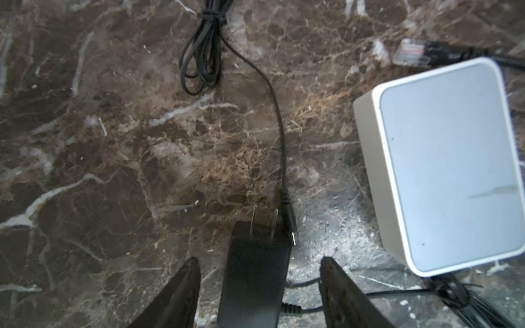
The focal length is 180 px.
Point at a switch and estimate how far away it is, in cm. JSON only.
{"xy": [448, 164], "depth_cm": 10.0}
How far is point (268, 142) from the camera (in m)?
0.123
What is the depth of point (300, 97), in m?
0.122
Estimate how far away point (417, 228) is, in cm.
10.1
